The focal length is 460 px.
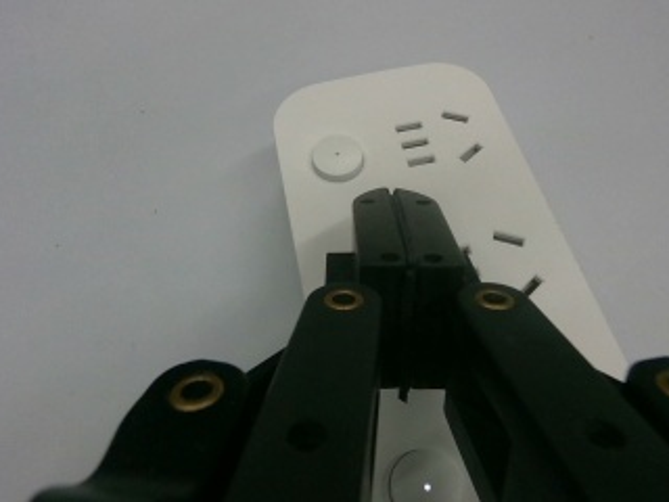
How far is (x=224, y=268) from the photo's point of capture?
0.489 feet

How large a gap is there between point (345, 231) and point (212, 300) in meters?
0.053

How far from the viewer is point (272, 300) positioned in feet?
0.467

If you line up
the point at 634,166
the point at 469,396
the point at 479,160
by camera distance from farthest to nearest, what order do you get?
the point at 634,166, the point at 479,160, the point at 469,396

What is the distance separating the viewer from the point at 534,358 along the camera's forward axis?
0.203 feet

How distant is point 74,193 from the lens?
167 mm

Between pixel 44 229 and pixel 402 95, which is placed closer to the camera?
pixel 402 95

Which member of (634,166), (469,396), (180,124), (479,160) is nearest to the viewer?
(469,396)

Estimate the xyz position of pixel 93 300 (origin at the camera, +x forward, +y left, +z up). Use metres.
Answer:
(0.147, 0.076, -0.016)

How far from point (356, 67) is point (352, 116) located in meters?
0.065

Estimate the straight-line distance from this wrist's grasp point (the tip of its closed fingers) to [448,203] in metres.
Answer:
0.024

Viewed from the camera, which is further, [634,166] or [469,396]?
[634,166]

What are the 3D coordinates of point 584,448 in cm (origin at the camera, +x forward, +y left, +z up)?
(4.8, -2.7, -2.2)

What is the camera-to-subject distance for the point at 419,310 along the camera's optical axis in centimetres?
8.2

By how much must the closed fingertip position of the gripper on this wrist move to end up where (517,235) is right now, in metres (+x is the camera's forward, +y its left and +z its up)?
(0.007, -0.036, -0.001)

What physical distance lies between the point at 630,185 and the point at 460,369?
123mm

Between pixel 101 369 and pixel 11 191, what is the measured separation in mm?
82

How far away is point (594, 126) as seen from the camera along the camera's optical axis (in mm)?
168

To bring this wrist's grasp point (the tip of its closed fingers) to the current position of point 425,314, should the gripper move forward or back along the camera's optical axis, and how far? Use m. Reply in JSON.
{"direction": "back", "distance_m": 0.025}

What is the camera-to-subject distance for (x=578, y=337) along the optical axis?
0.334ft

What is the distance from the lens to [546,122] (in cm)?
17.1

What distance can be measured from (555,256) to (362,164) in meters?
0.056

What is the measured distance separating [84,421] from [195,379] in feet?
0.289

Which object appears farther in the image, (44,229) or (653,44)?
(653,44)

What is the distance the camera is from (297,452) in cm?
4.9

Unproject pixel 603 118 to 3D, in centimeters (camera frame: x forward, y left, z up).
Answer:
(17.0, -10.4, 5.2)

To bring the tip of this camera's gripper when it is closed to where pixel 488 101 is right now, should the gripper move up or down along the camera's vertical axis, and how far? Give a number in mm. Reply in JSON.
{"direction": "up", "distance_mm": 41}
